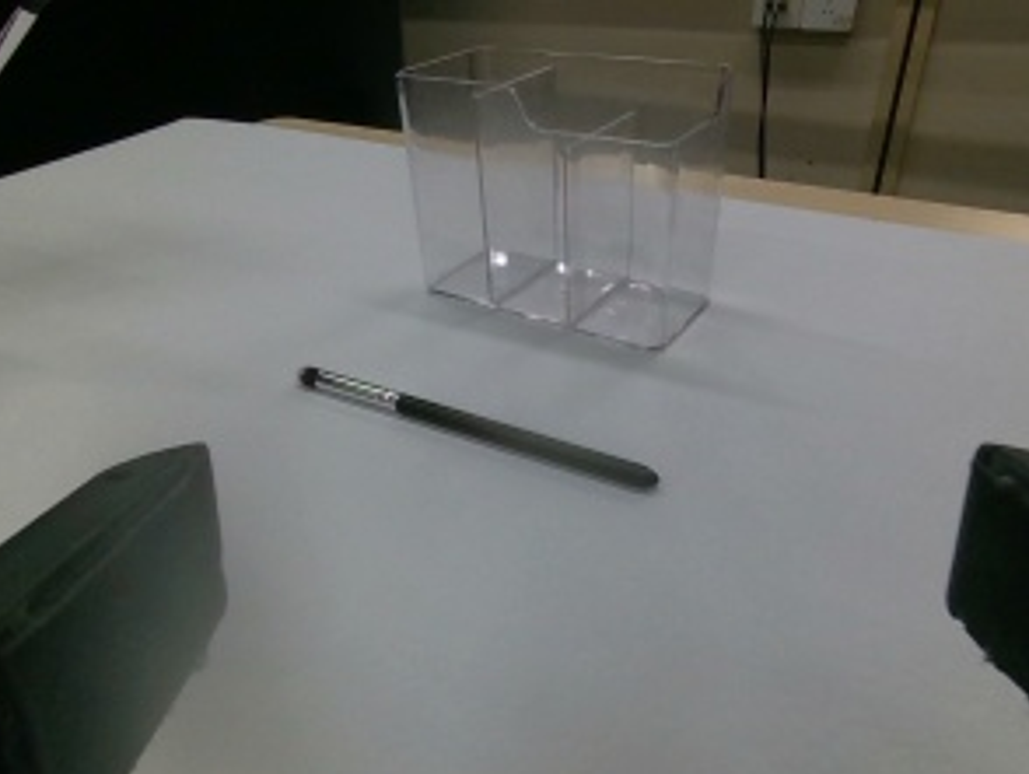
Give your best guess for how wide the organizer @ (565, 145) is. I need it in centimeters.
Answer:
Just about 13.1 cm.
